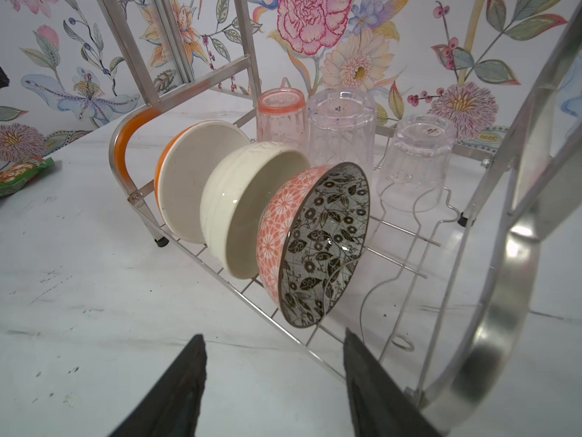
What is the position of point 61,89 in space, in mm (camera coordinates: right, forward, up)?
(-545, 525, 287)

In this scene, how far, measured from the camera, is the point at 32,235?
35.1 cm

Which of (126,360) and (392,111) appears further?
(392,111)

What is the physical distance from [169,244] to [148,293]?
6.5 cm

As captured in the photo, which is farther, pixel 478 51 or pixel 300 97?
pixel 478 51

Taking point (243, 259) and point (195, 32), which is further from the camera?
point (195, 32)

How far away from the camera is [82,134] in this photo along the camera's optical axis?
591 mm

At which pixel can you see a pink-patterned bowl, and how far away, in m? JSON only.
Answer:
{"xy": [313, 242], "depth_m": 0.237}

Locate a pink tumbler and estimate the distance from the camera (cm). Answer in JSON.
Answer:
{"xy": [280, 113], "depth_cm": 26.2}

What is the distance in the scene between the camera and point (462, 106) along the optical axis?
40.9 centimetres

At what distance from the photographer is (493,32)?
13.51 inches

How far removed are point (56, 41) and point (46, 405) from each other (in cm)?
66.7

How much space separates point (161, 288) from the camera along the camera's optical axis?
282 millimetres

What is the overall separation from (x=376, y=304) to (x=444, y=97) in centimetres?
35.1

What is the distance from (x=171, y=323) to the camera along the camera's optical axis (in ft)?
0.839

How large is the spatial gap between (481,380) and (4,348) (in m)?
0.417

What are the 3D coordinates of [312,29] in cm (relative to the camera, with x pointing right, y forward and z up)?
(4.0, 46.2, 34.3)

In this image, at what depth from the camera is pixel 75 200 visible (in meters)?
0.397

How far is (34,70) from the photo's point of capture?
478 mm
